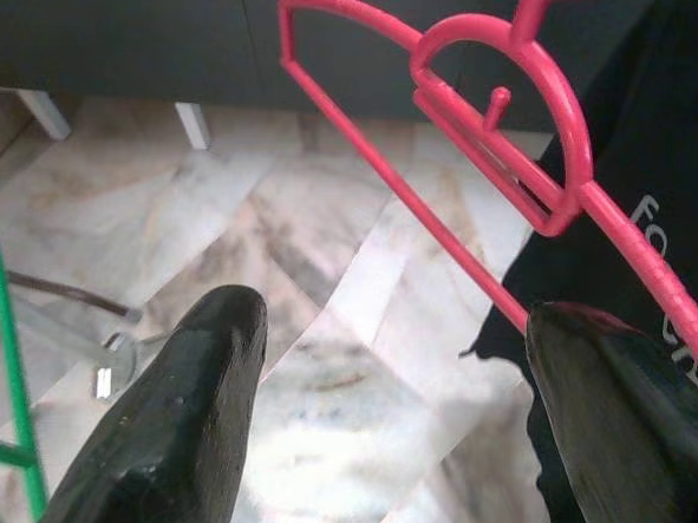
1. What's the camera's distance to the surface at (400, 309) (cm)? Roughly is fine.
Around 97 cm
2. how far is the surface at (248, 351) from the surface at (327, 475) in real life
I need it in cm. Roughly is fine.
Around 80 cm
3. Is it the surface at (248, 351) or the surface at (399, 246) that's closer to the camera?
The surface at (248, 351)
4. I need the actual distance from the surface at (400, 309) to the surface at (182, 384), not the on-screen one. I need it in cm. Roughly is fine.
Around 91 cm
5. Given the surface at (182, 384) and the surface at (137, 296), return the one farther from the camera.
The surface at (137, 296)
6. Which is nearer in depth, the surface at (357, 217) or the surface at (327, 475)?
The surface at (327, 475)
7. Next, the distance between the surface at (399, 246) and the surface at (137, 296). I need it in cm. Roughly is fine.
Around 57 cm
